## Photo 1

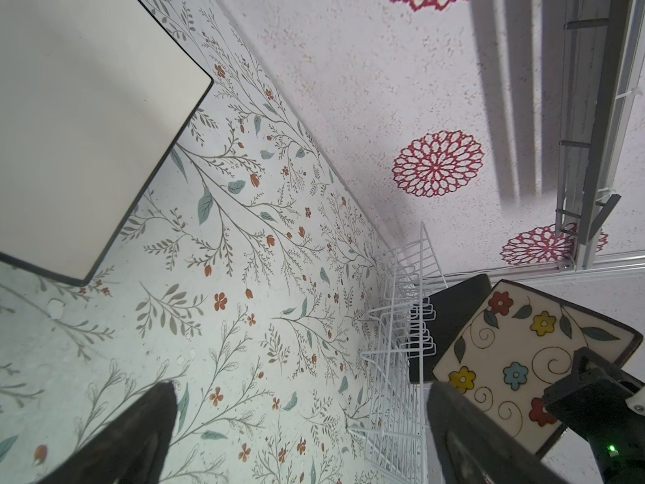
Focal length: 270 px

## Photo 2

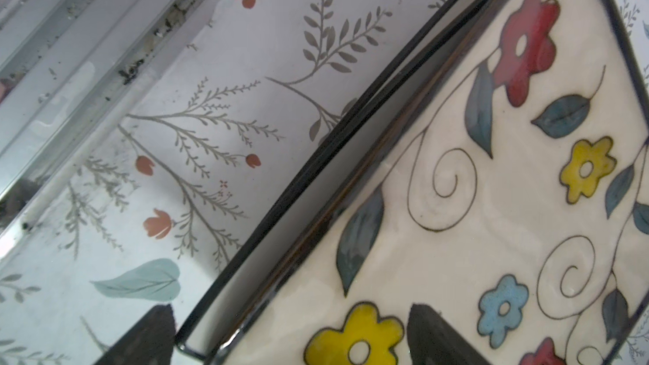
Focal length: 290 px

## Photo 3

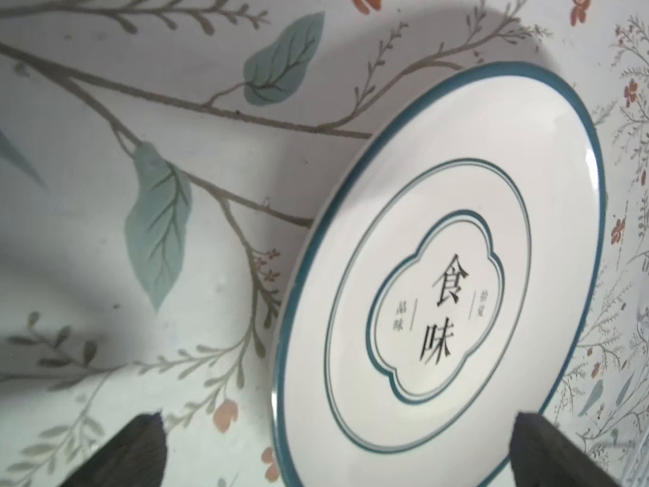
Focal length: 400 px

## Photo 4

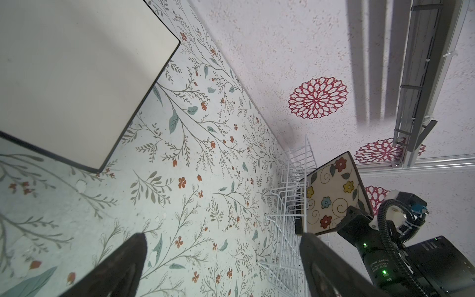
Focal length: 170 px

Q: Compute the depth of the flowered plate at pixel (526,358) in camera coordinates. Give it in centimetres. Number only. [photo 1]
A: 38.5
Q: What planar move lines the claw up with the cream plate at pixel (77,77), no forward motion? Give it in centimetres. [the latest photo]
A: left: 14.3; up: 7.2
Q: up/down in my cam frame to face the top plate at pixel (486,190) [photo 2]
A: up
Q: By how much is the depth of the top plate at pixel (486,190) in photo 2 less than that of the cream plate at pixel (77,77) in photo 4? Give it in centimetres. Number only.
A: 3.2
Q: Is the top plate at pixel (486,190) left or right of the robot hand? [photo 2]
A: right
